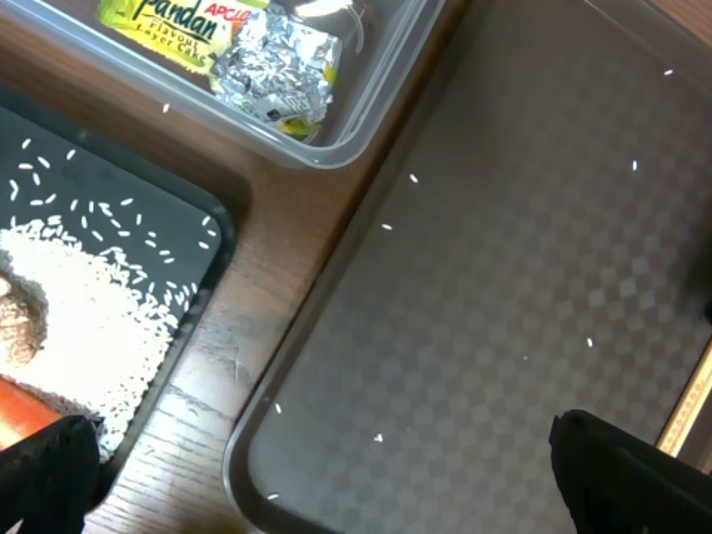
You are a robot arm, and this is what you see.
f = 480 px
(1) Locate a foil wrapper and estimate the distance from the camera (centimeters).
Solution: column 279, row 67, 27.0 cm
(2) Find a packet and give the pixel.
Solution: column 181, row 22
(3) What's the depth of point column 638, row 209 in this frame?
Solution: About 34.0 cm.
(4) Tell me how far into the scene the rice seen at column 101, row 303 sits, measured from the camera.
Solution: About 26.8 cm.
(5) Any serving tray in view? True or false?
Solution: True.
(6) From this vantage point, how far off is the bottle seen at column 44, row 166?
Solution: No bottle in view, so I can't say.
